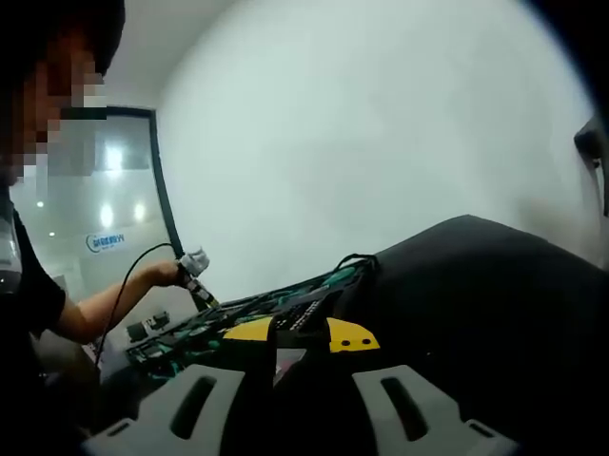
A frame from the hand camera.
Q: distance from pixel (250,273) to pixel (311,257) (cm)? Round it. Answer in JSON.
A: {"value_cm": 29}
Q: distance from pixel (229,154) to pixel (296,351) (cm)? Round it. Answer in JSON.
A: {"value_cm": 79}
Q: distance from pixel (253,273) to pixel (180,167) (cm)? Round it. Answer in JSON.
A: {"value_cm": 73}
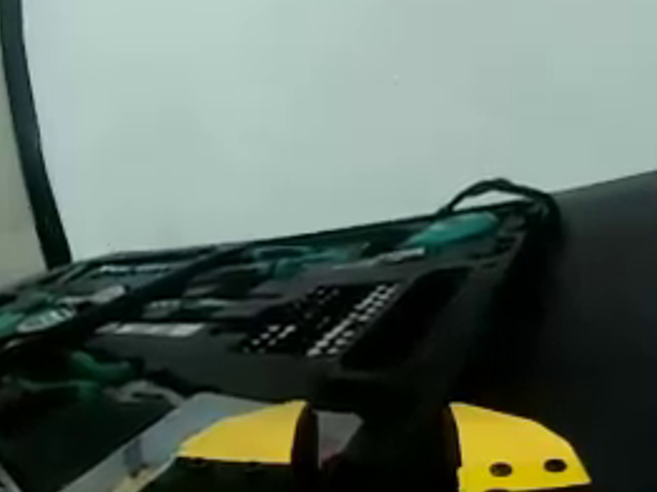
Q: distance from pixel (425,209) to pixel (334,247) (cm)? Round it. Answer in JSON.
A: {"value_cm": 24}
Q: distance from pixel (23,106) to pixel (71,144) (cm)? Round it. Answer in JSON.
A: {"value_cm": 18}
Q: distance from pixel (6,149) to pixel (289,99) (cm)? Round it. Answer in JSON.
A: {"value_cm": 73}
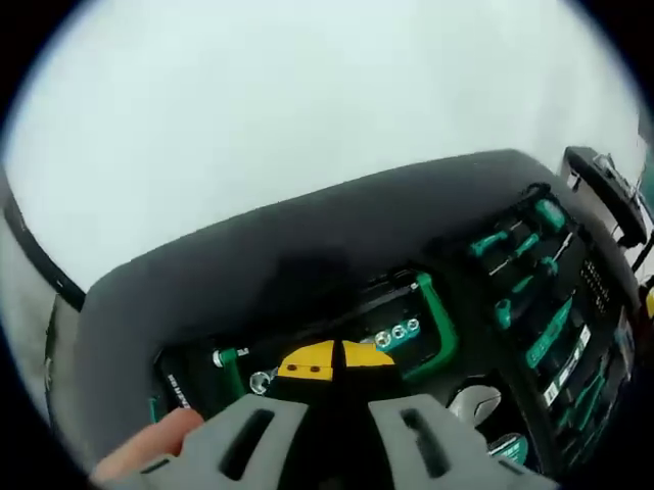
Q: distance from pixel (378,125) to pixel (503,337) (cm)? Round it. Answer in JSON.
A: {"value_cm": 31}
Q: distance from pixel (228,212) to pixel (450,181) (cm)? Round it. Answer in JSON.
A: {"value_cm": 34}
Q: distance from pixel (267,252) to pixel (264,200) (cm)? Round it. Answer in JSON.
A: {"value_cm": 12}
